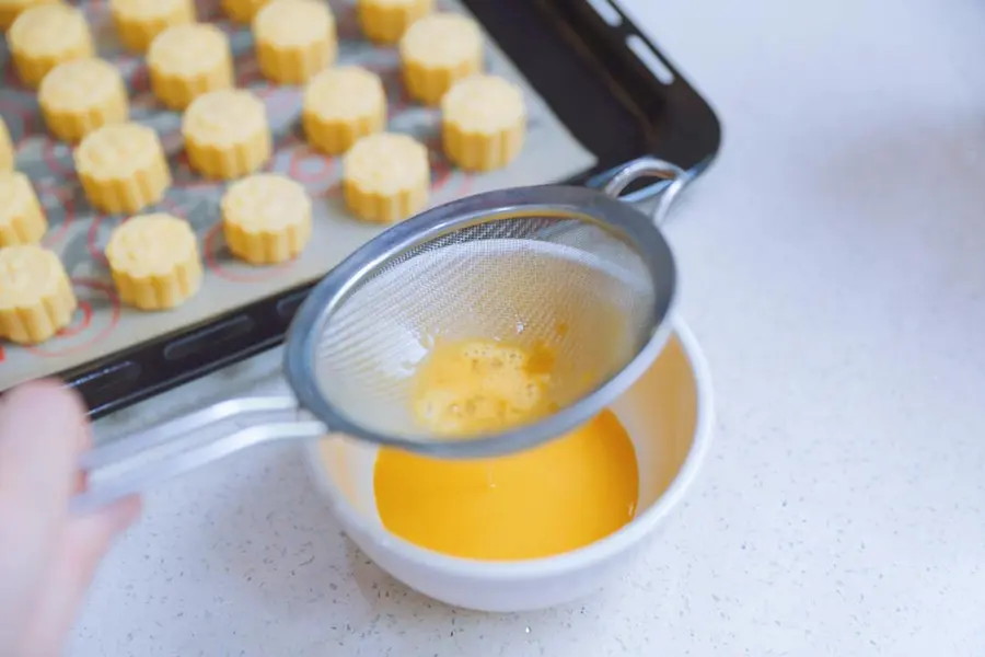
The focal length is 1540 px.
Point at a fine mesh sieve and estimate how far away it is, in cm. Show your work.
Location: (450, 295)
Edges: (73, 500), (664, 242)
Apparent span = sqrt((664 - 73)**2 + (500 - 242)**2) = 645 px
Actual span ~ 22.2 cm
Distance = focal length * actual span / apparent span = 1540 * 22.2 / 645 = 53.0 cm
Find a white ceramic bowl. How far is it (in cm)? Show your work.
Location: (570, 574)
Edges: (370, 557), (708, 439)
Apparent span = sqrt((708 - 370)**2 + (557 - 439)**2) = 358 px
Actual span ~ 11.3 cm
Distance = focal length * actual span / apparent span = 1540 * 11.3 / 358 = 48.6 cm
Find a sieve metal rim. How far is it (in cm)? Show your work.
Location: (441, 228)
Edges: (284, 366), (671, 251)
Apparent span = sqrt((671 - 284)**2 + (366 - 251)**2) = 404 px
Actual span ~ 13.3 cm
Distance = focal length * actual span / apparent span = 1540 * 13.3 / 404 = 50.7 cm
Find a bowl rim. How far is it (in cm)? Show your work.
Location: (565, 558)
Edges: (345, 529), (706, 453)
Apparent span = sqrt((706 - 345)**2 + (529 - 453)**2) = 369 px
Actual span ~ 11.3 cm
Distance = focal length * actual span / apparent span = 1540 * 11.3 / 369 = 47.2 cm
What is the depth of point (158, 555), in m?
0.550
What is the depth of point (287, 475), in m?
0.571
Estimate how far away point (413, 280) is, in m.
0.542
